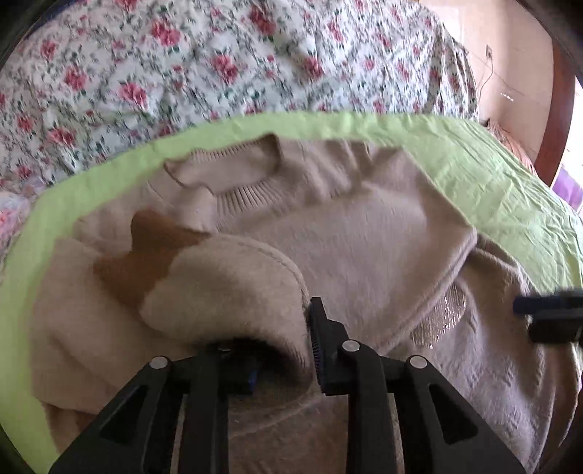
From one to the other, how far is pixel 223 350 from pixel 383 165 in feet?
0.811

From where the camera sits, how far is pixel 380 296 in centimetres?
14.3

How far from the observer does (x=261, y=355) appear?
7.7cm

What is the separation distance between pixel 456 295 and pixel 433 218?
81 mm

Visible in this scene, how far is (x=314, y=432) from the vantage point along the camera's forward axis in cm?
9.2

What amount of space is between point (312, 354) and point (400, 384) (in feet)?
0.123

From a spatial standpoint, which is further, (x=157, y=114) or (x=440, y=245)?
(x=157, y=114)

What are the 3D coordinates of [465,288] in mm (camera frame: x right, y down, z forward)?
(161, 38, 154)

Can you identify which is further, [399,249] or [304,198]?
[304,198]

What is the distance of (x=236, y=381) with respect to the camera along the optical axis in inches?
2.40

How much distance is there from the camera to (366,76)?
1.105ft

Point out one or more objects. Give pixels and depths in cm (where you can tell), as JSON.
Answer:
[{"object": "floral quilt", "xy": [182, 66], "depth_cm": 22.6}, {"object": "small beige knit sweater", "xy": [364, 233], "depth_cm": 17.1}, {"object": "light green sheet", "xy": [492, 175]}]

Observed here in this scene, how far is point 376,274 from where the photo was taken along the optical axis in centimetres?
15.3

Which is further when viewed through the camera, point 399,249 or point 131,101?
point 131,101

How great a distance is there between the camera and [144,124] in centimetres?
26.8

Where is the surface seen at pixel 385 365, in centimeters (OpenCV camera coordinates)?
(3.6, 4.4, 6.8)

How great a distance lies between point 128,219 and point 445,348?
30.4cm

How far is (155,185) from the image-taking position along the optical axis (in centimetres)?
21.0
